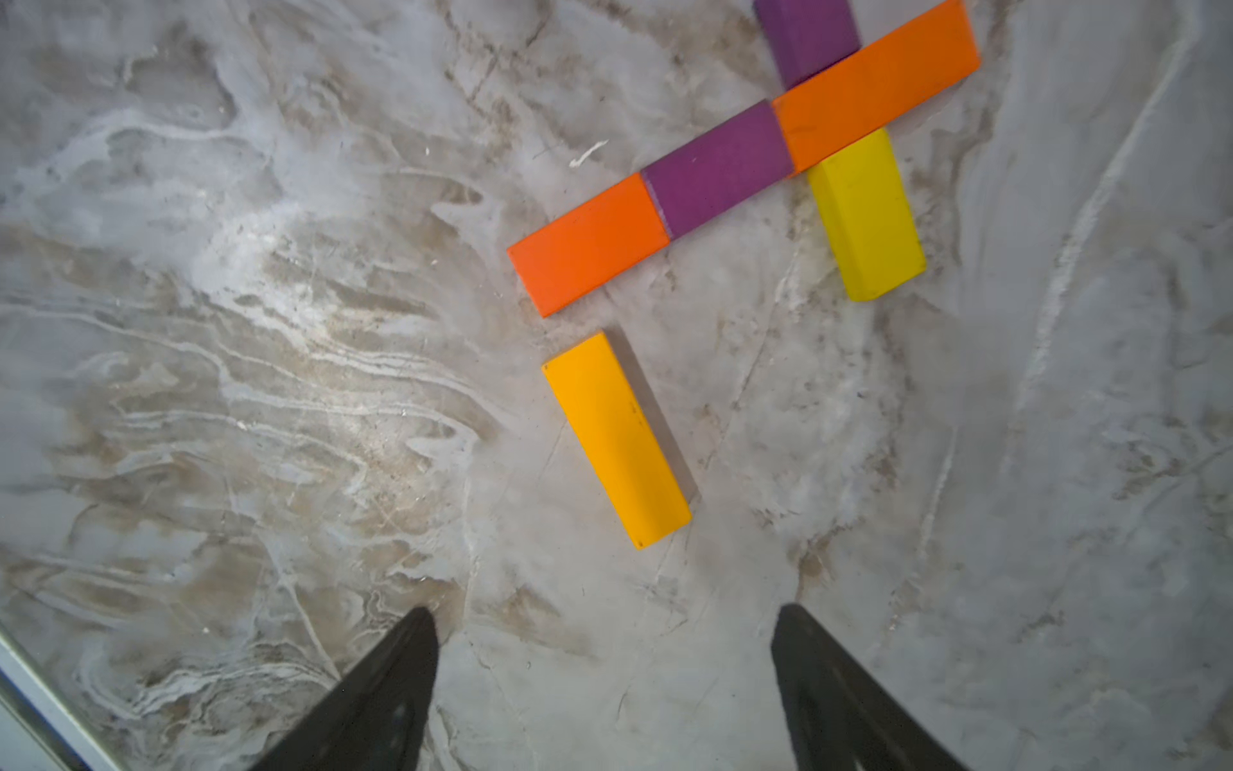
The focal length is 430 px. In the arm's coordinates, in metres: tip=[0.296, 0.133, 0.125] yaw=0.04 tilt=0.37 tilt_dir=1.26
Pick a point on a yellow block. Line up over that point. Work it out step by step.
Yellow block: at (584, 373)
Spot straight below the gripper: (579, 470)
Offset right in the image ≈ 0.001 m
Offset up in the image ≈ 0.044 m
Image right, in the arm's axes = (cos(yaw), sin(yaw)) = (cos(0.04), sin(0.04)) = (0.999, 0.040)
Image up, in the arm's axes = (-sin(yaw), cos(yaw)) = (-0.040, 0.999)
Move = offset right * image right + offset up * image up = 0.001 * (0.999, 0.040) + 0.044 * (-0.040, 0.999) = (-0.001, 0.044) m
Target = tip + move = (0.296, 0.133) + (-0.001, 0.044) = (0.295, 0.177) m
Length of the move = sqrt((-0.001)^2 + 0.044^2) = 0.044 m
Already lined up (within 0.02 m)? 0.044 >= 0.02, so no
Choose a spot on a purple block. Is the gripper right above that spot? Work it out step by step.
Purple block: at (734, 162)
Spot straight below the gripper: (579, 470)
Offset right in the image ≈ 0.061 m
Offset up in the image ≈ 0.124 m
Image right, in the arm's axes = (cos(yaw), sin(yaw)) = (cos(0.04), sin(0.04)) = (0.999, 0.040)
Image up, in the arm's axes = (-sin(yaw), cos(yaw)) = (-0.040, 0.999)
Move = offset right * image right + offset up * image up = 0.061 * (0.999, 0.040) + 0.124 * (-0.040, 0.999) = (0.056, 0.126) m
Target = tip + move = (0.296, 0.133) + (0.056, 0.126) = (0.352, 0.259) m
Length of the move = sqrt(0.056^2 + 0.126^2) = 0.138 m
Lined up (within 0.02 m)? 0.138 >= 0.02, so no
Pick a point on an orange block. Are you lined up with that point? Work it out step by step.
Orange block: at (901, 70)
Spot straight below the gripper: (579, 470)
Offset right in the image ≈ 0.129 m
Offset up in the image ≈ 0.160 m
Image right, in the arm's axes = (cos(yaw), sin(yaw)) = (cos(0.04), sin(0.04)) = (0.999, 0.040)
Image up, in the arm's axes = (-sin(yaw), cos(yaw)) = (-0.040, 0.999)
Move = offset right * image right + offset up * image up = 0.129 * (0.999, 0.040) + 0.160 * (-0.040, 0.999) = (0.122, 0.165) m
Target = tip + move = (0.296, 0.133) + (0.122, 0.165) = (0.418, 0.298) m
Length of the move = sqrt(0.122^2 + 0.165^2) = 0.205 m
Lined up (within 0.02 m)? 0.205 >= 0.02, so no
